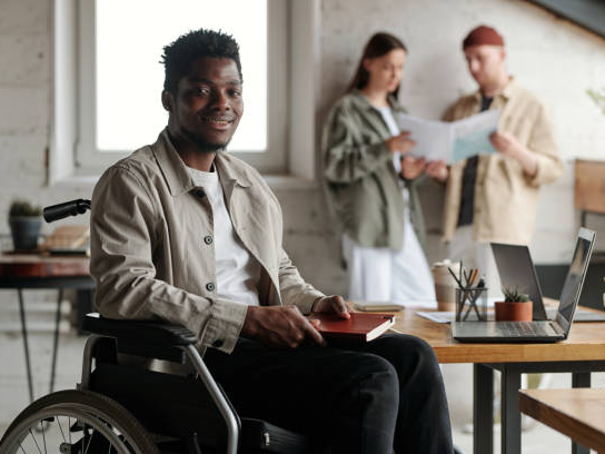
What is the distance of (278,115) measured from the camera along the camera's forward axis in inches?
176

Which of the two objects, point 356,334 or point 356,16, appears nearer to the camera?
point 356,334

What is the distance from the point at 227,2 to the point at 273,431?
3.18m

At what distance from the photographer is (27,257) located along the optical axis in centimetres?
331

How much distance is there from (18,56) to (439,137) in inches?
78.8

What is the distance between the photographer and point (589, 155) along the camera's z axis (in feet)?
14.3

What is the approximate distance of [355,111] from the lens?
393 centimetres

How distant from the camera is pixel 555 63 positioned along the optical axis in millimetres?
4313

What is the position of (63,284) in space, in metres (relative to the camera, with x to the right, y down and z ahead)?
(-0.86, 0.21, 3.13)

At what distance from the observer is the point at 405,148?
3660 millimetres

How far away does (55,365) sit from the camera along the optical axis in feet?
13.0

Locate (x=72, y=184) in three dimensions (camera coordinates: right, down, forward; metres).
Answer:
(-1.09, -0.20, 4.10)

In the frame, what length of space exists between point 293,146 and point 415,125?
1.01 meters

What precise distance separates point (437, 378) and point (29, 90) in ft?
9.59

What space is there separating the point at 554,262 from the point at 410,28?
4.54ft

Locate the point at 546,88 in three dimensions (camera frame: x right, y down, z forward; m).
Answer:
(1.23, -0.70, 4.32)

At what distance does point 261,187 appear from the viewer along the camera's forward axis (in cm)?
220

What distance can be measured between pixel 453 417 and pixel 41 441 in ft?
5.92

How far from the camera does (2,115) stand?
406 centimetres

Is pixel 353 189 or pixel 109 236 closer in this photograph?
pixel 109 236

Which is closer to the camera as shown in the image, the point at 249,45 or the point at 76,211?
the point at 76,211
